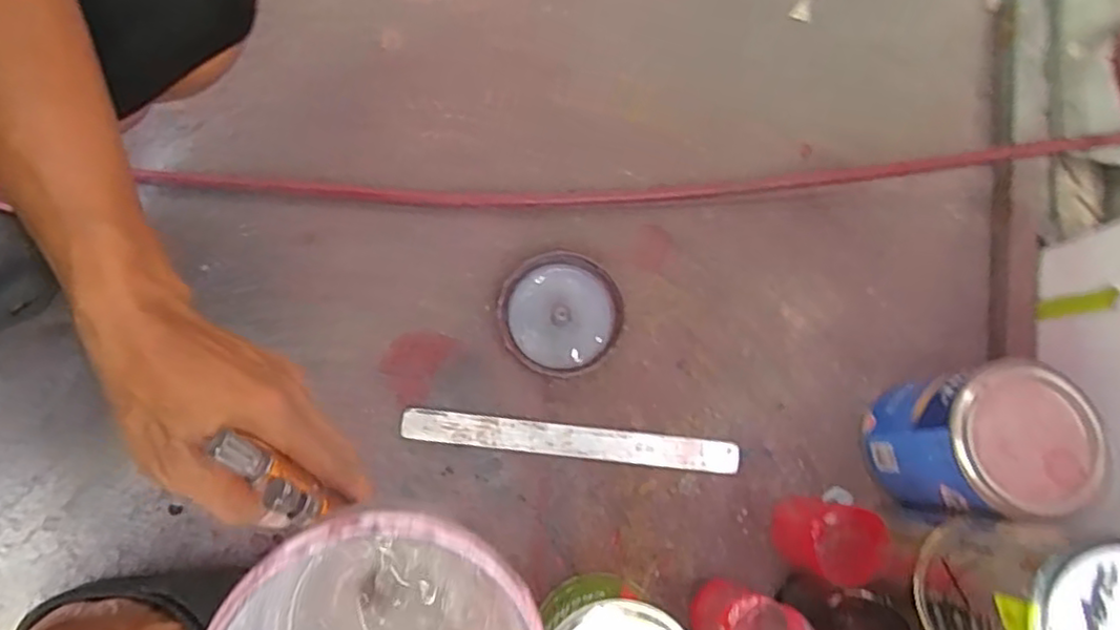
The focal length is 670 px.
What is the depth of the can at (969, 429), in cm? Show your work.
Opposite edges: (863, 438), (1106, 438)
True size ≈ 18.5 cm
Apparent size = 1106 − 863 = 243 px
Depth = focal length × true size ÷ apparent size = 670 × 18.5 ÷ 243 = 51.0 cm
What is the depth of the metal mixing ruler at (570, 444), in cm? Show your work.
Opposite edges: (400, 421), (740, 460)
True size ≈ 29.0 cm
Apparent size = √((740 − 400)² + (460 − 421)²) = 342 px
Depth = focal length × true size ÷ apparent size = 670 × 29.0 ÷ 342 = 56.8 cm
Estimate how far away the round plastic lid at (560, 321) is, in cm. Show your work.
Opposite edges: (496, 313), (624, 313)
True size ≈ 11.0 cm
Apparent size = 624 − 496 = 128 px
Depth = focal length × true size ÷ apparent size = 670 × 11.0 ÷ 128 = 57.6 cm
